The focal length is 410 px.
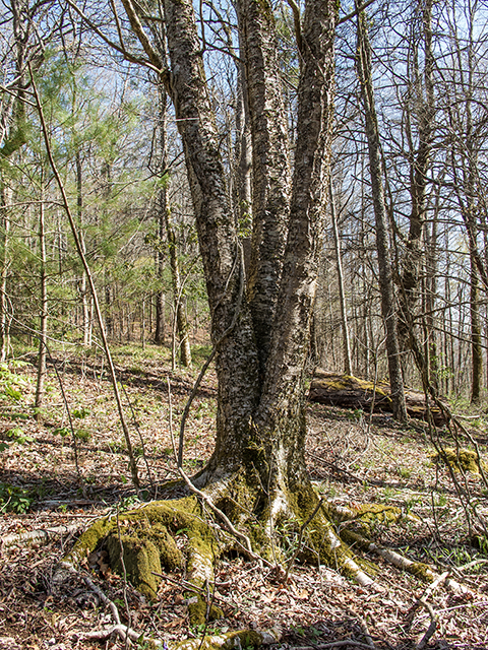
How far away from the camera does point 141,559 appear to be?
7.45ft

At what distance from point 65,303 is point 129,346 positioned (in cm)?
781

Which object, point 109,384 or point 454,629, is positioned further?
point 109,384

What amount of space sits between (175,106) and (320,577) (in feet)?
11.8

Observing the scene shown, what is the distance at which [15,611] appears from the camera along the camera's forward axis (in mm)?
1967

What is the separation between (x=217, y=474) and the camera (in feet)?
9.53

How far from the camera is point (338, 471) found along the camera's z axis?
4.84m

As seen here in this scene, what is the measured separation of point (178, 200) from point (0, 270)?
806 inches

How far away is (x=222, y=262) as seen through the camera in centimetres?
310

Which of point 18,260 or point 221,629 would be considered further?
point 18,260

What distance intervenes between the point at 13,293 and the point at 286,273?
610 cm

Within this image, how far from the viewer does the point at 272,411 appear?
9.70 ft

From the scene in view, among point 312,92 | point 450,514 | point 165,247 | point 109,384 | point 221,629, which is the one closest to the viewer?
point 221,629

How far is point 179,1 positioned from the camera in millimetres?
3299

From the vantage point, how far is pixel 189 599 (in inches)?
86.0

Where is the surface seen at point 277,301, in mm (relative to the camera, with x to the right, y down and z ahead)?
(255, -185, 3174)

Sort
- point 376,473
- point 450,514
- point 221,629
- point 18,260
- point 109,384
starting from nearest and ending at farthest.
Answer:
point 221,629
point 450,514
point 376,473
point 18,260
point 109,384

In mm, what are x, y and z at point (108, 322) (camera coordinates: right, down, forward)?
(-5619, -105, 17000)

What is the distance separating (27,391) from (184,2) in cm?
604

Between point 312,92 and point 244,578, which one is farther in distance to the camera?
point 312,92

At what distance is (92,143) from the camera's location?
683 centimetres

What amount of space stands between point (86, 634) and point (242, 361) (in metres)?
1.81

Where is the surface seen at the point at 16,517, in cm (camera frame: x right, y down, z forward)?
(-161, 137, 291)
